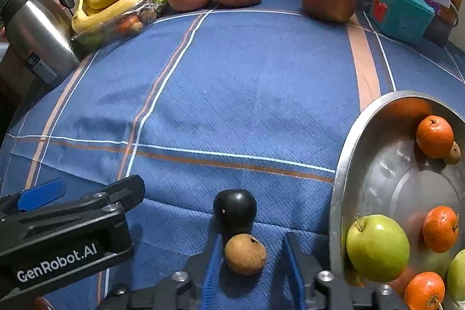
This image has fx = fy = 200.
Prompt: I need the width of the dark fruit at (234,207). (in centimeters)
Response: 2.6 centimetres

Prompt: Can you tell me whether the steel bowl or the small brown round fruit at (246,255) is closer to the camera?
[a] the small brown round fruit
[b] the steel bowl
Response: [a]

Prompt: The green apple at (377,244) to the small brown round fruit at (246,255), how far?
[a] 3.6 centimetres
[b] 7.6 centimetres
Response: [b]

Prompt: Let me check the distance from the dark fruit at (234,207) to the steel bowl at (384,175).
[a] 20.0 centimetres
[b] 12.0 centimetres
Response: [b]

